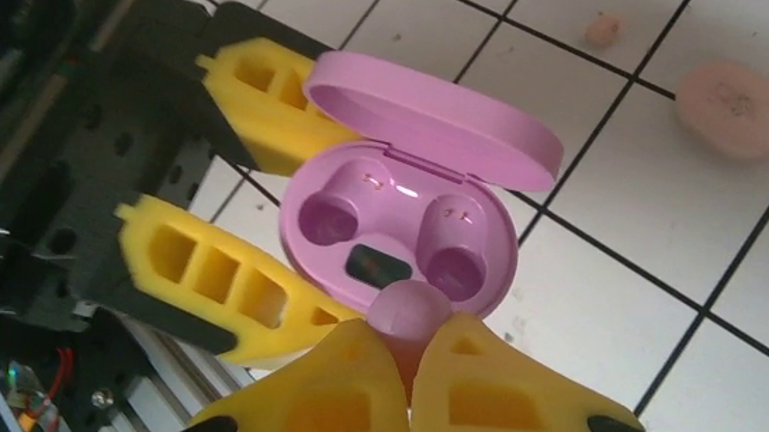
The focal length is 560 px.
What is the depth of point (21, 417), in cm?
41.1
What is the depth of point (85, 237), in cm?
12.1
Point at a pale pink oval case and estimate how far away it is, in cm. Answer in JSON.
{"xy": [737, 107], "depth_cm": 29.1}
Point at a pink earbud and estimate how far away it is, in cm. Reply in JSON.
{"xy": [409, 313], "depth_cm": 8.6}
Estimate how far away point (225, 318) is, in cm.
12.7
